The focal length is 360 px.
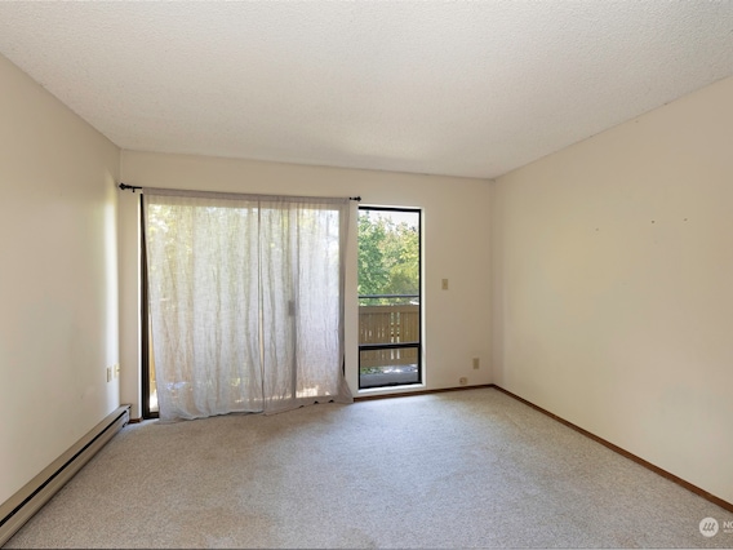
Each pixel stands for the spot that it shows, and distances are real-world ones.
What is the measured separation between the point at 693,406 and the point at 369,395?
2.63m

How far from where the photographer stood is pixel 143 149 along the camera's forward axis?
3285 mm

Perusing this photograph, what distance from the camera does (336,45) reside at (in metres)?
1.75

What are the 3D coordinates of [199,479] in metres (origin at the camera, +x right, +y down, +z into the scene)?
(-1.06, 1.31, 2.36)

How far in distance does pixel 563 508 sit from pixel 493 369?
2.25 meters

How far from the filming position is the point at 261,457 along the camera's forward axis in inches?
103

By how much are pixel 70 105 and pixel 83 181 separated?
0.50 metres

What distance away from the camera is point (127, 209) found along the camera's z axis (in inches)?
131

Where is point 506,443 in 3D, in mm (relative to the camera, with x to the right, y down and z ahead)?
(1089, 1304, 2755)

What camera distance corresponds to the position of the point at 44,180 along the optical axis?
224 cm

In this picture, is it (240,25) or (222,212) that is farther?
(222,212)

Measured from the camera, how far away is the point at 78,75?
209cm

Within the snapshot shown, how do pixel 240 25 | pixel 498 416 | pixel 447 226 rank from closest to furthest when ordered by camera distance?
pixel 240 25
pixel 498 416
pixel 447 226

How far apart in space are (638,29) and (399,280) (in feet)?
9.73

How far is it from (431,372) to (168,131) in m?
3.34

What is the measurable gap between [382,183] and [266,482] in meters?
2.88

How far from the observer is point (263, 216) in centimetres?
353

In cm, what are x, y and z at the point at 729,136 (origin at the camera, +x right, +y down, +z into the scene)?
(203, -77, 193)

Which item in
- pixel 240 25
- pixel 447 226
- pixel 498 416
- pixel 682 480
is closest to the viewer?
pixel 240 25

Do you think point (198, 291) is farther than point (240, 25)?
Yes

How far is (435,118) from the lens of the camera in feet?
8.25

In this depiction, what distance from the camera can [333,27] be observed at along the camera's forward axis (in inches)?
63.8

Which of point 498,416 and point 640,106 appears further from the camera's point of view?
point 498,416
